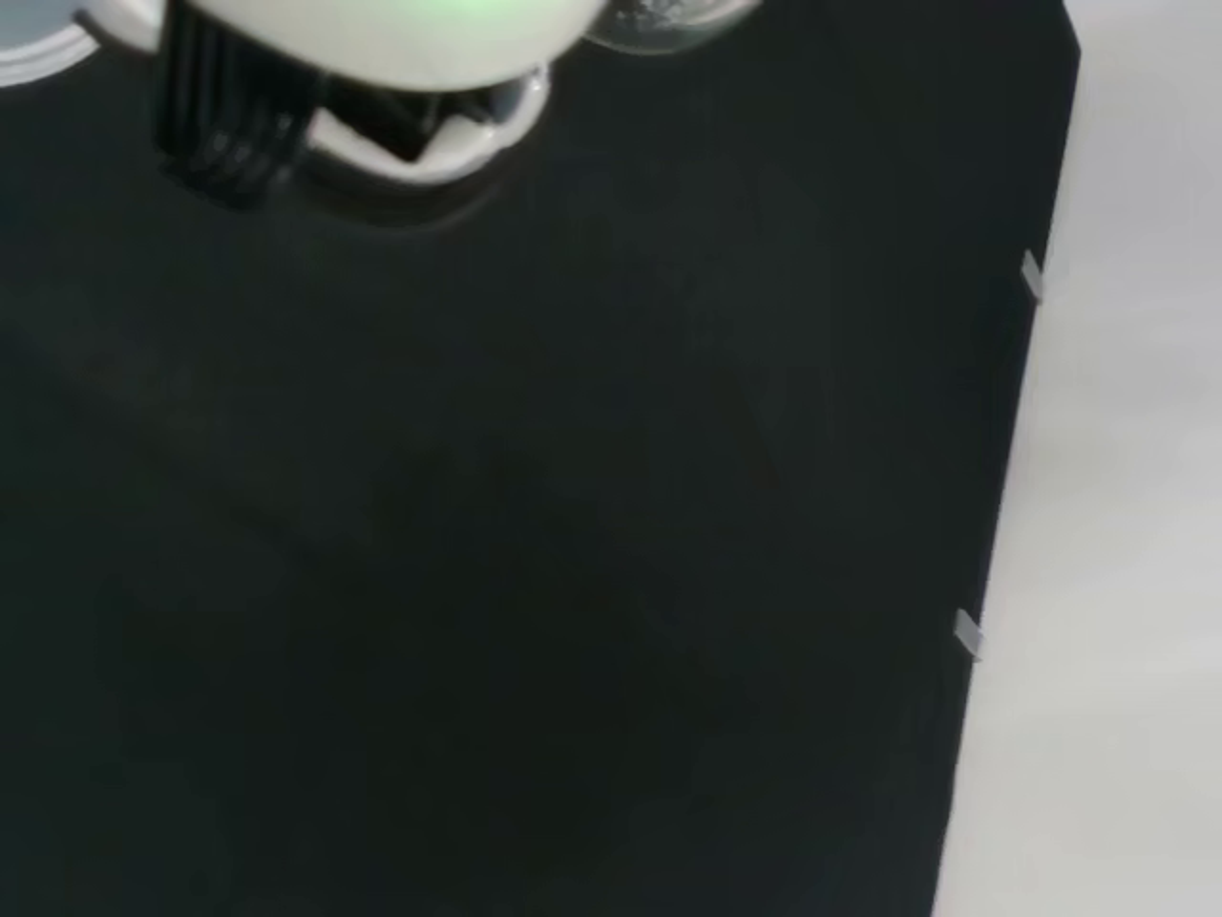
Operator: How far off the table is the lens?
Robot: 12.1 in.
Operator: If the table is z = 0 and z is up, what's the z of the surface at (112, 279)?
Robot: 0.0 in.
